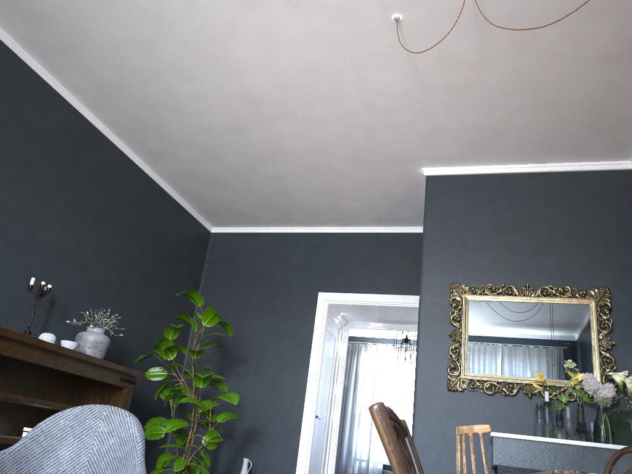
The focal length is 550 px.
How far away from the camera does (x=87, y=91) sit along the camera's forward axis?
158 inches

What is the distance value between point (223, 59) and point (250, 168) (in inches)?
54.6

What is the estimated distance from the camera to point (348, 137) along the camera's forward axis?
4.15 m

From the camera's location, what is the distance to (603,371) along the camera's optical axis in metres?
3.53

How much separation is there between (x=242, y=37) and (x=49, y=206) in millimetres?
1858

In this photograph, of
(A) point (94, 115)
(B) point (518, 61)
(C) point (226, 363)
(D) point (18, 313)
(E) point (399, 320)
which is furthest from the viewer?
(E) point (399, 320)

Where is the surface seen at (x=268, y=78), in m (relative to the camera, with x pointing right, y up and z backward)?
(-0.31, 1.10, -3.62)

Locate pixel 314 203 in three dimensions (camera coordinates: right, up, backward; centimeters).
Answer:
(-1, 40, -529)

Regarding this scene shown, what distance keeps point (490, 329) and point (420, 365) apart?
0.55 meters

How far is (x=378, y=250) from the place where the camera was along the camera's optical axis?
553 cm

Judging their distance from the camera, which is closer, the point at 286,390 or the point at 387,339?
the point at 286,390

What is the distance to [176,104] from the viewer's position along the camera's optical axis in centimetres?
402

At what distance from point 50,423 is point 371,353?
801 cm

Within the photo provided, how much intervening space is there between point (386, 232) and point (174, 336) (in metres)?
2.32

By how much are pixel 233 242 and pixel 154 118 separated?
6.84ft

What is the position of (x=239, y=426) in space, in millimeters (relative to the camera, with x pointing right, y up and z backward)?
(-734, -1724, -5229)

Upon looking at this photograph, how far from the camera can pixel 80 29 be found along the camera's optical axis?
3395mm

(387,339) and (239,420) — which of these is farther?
(387,339)

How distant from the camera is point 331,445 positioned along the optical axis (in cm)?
580

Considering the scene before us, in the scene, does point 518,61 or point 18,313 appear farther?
point 18,313

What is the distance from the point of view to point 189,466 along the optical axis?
14.0 ft

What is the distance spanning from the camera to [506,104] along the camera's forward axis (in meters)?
3.57

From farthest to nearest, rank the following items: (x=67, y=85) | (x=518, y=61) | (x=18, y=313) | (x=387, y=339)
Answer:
(x=387, y=339), (x=67, y=85), (x=18, y=313), (x=518, y=61)
